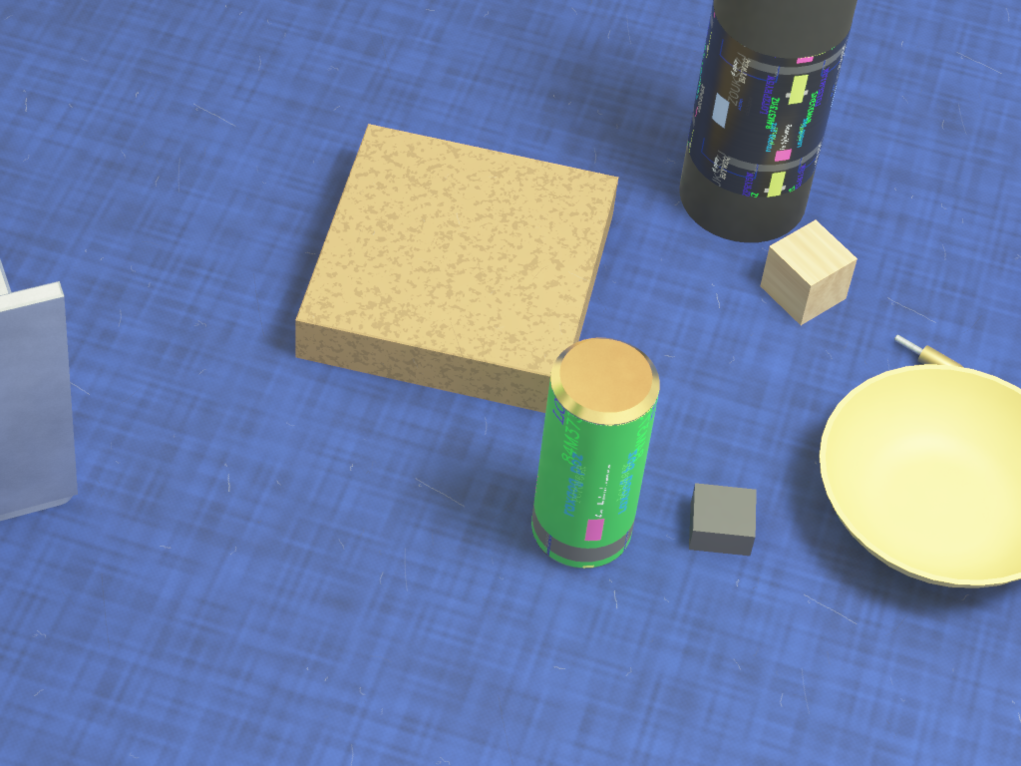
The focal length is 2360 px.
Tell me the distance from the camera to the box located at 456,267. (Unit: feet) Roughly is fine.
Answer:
About 4 feet
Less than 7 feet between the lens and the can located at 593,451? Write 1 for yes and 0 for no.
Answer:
1
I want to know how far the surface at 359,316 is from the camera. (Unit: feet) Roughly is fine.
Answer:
About 4 feet
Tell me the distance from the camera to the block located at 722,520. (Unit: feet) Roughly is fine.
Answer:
About 4 feet
